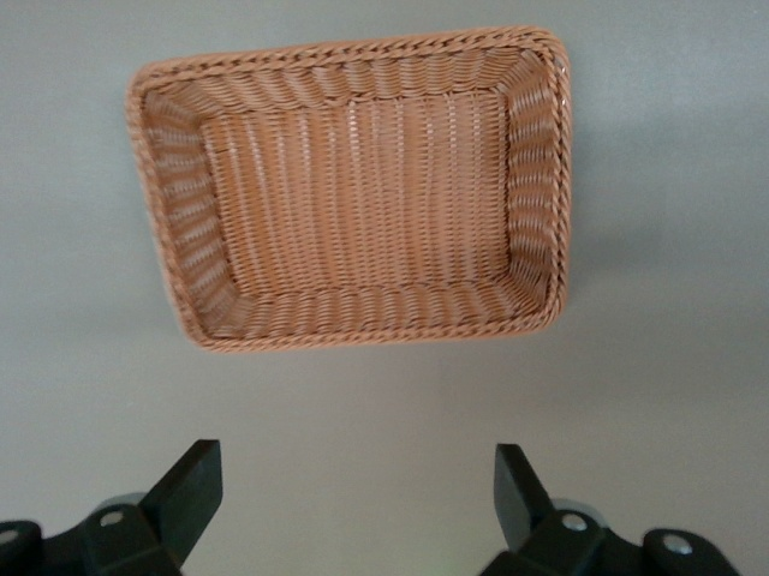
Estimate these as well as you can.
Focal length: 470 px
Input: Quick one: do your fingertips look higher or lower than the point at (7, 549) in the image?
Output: higher
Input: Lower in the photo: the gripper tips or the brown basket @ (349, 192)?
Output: the gripper tips
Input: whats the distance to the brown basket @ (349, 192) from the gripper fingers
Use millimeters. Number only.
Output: 311
